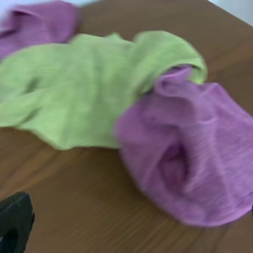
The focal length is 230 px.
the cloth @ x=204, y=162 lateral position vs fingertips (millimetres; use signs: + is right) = 73
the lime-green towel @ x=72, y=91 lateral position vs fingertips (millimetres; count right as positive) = -86
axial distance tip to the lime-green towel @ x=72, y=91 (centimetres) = 20.8
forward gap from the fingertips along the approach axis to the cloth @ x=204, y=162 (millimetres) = 145
